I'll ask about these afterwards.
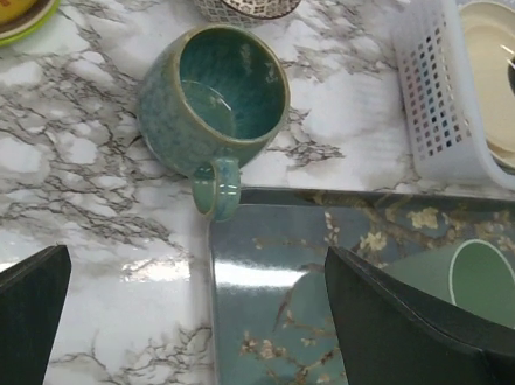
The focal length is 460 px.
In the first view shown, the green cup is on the right.
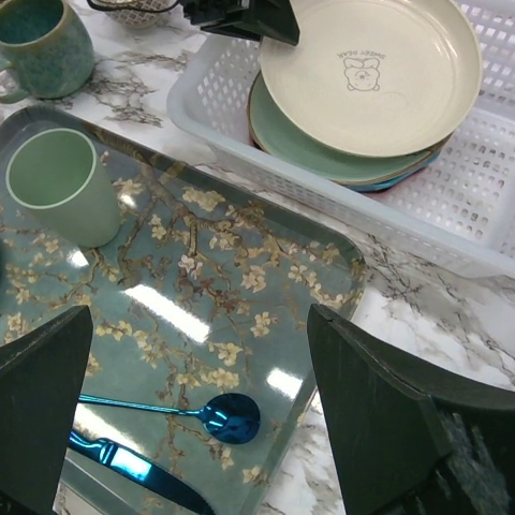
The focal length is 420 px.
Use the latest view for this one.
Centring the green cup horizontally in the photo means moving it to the right.
